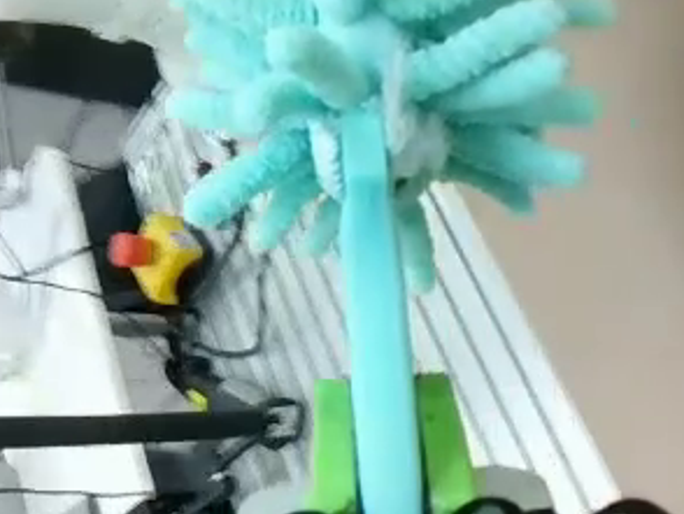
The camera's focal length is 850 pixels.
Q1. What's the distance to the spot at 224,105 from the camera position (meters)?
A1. 0.155 meters

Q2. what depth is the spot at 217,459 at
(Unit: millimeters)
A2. 794 millimeters

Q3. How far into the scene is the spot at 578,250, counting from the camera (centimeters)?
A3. 43.3 centimeters

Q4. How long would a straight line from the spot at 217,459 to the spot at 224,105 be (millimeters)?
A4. 684 millimeters

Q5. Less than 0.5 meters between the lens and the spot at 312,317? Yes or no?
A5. no

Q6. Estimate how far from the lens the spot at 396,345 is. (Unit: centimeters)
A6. 12.7 centimeters

